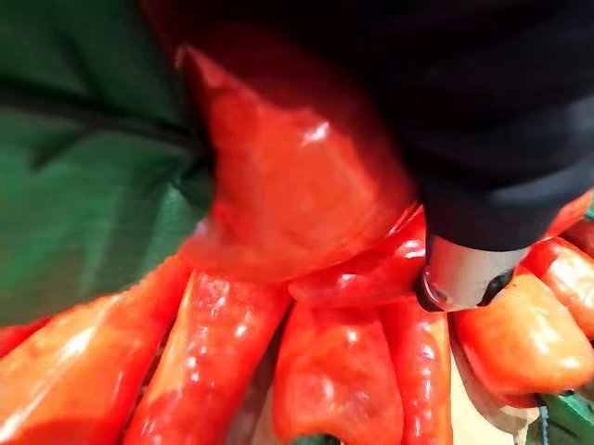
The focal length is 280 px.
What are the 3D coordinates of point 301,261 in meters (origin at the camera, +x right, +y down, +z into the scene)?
(-0.001, 0.007, 0.066)

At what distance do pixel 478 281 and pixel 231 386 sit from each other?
10.3 cm

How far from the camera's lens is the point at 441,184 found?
0.198 ft

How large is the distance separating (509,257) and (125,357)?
0.14m

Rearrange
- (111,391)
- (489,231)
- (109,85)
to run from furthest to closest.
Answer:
(111,391)
(489,231)
(109,85)

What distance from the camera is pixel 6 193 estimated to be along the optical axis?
3.7 centimetres

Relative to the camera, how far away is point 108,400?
104 millimetres

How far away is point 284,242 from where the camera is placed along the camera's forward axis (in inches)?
2.42

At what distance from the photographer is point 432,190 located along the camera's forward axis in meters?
0.06

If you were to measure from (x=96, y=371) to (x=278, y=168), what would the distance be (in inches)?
4.36

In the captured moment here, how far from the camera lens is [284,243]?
0.06m

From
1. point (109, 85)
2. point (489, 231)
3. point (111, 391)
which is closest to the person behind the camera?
point (109, 85)

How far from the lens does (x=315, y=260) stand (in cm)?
6.7

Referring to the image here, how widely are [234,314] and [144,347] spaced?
39mm

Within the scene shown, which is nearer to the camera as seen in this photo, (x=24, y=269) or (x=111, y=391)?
(x=24, y=269)

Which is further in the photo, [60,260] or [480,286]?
[480,286]

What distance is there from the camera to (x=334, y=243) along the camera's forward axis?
2.53 inches

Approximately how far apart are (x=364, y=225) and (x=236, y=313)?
3.36 inches

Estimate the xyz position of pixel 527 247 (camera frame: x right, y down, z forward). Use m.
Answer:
(0.052, 0.004, 0.066)

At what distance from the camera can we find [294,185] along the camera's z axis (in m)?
0.05

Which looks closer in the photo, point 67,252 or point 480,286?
point 67,252

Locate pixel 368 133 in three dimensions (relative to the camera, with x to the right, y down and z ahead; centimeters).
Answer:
(1.3, -1.9, 5.5)

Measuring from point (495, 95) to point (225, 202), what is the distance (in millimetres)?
52
